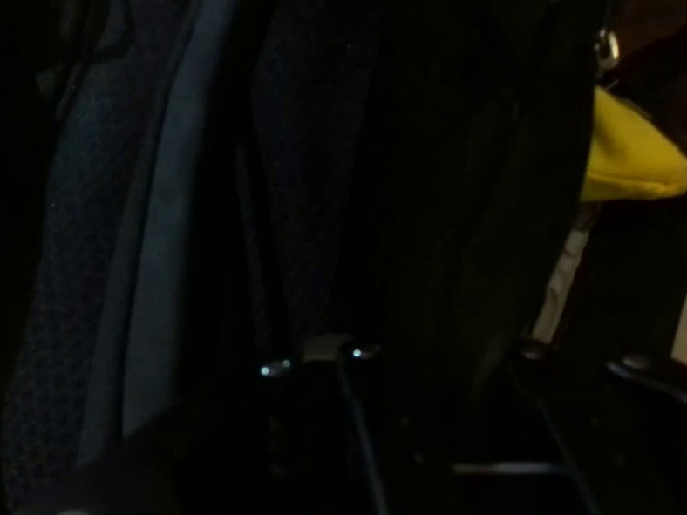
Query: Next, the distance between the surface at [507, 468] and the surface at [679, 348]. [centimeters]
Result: Looks like 21.3 centimeters.
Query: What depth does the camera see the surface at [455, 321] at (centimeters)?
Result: 13.7 centimeters.
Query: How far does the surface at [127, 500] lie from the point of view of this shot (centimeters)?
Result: About 8.4 centimeters from the camera.
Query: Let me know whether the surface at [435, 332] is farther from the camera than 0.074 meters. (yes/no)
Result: yes
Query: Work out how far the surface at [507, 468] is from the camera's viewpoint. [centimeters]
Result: The camera is 10.0 centimeters from the surface at [507, 468].
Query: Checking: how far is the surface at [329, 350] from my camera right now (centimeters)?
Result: 13.2 centimeters.
